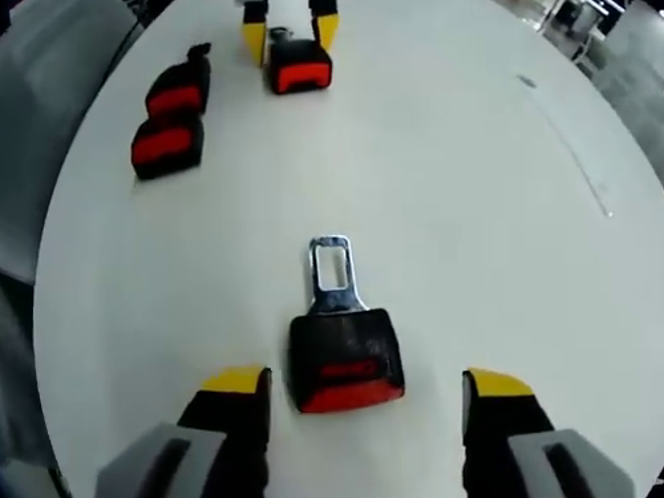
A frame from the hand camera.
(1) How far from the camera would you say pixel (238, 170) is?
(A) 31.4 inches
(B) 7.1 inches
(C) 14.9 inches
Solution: (B)
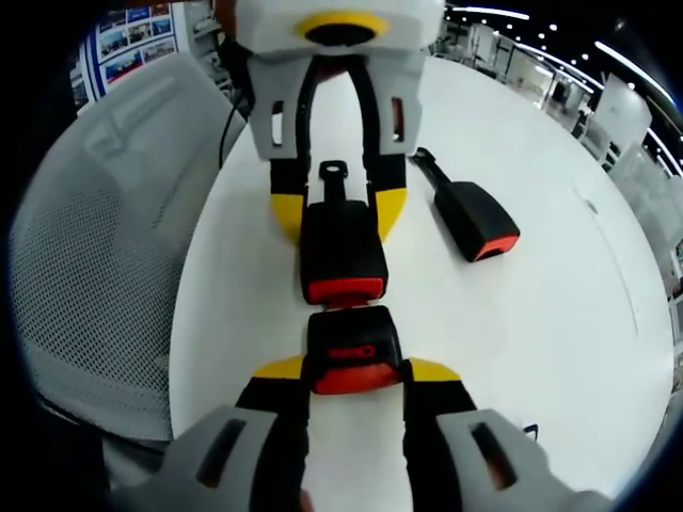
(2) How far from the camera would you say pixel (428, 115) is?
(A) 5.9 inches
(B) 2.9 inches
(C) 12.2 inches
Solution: (C)
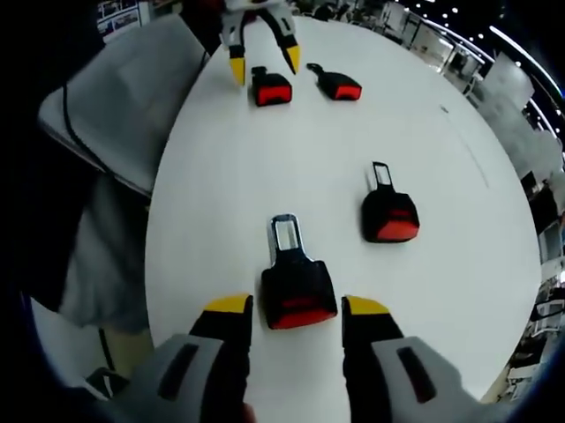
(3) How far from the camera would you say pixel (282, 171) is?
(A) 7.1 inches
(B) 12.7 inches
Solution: (A)
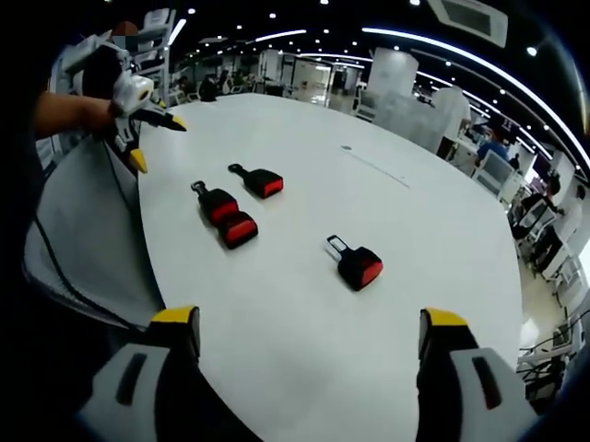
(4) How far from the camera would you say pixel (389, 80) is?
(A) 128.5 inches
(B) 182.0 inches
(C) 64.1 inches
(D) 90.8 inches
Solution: (A)
